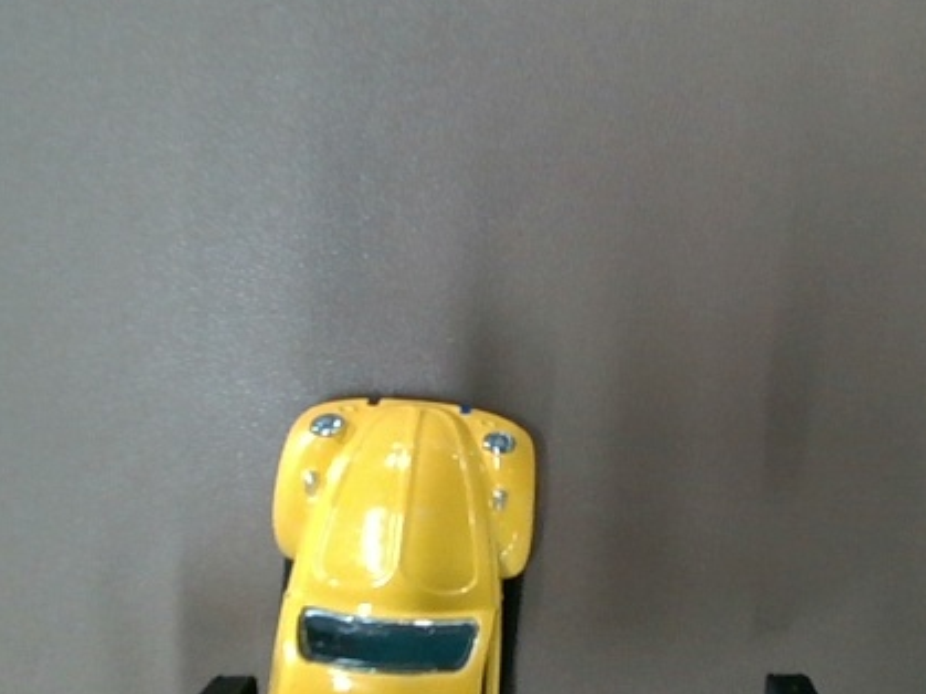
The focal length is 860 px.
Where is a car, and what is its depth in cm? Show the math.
Position in the image: (390, 648)
Edge pixels: (276, 639), (501, 655)
Size in the image = √((501 − 276)² + (655 − 639)²) = 226 px
Actual size ≈ 3.9 cm
Distance from the camera = focal length × actual size ÷ size in the image = 860 × 3.9 ÷ 226 = 14.8 cm
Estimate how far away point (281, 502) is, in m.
0.157
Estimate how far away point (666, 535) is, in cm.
18.2
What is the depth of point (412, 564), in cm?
14.6
